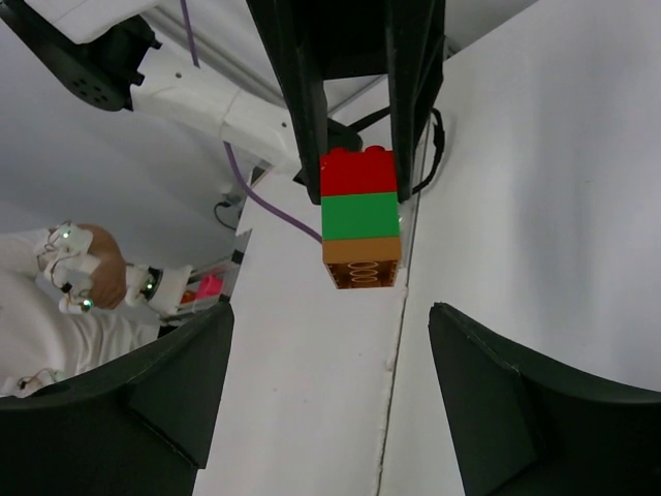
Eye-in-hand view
Question: Say whether the green lego brick is less than 30 millimetres from the pincer tips.
Answer: No.

